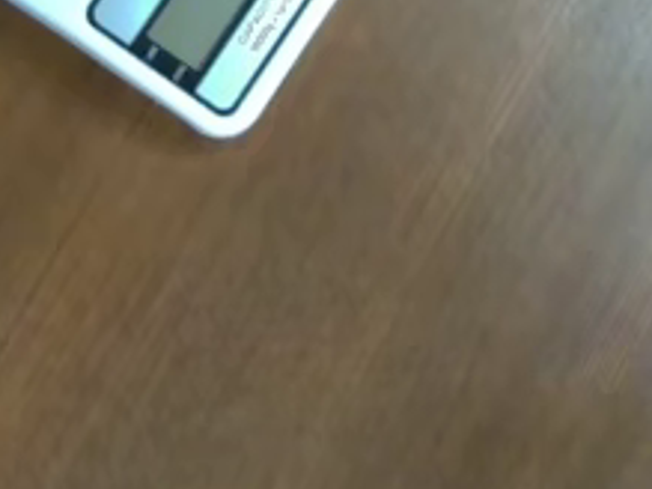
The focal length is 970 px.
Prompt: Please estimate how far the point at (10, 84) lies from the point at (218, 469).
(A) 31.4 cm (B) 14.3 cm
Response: B

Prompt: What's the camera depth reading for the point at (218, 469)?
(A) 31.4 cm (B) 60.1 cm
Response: A

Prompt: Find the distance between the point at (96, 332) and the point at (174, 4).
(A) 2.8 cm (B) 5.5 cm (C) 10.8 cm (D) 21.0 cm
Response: C

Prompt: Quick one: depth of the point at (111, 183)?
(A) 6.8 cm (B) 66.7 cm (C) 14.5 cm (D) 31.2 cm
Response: D

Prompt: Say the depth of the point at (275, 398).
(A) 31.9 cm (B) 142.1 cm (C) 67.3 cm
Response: A

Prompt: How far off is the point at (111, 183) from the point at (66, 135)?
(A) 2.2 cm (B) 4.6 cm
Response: A

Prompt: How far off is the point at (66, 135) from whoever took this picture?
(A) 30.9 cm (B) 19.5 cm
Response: A

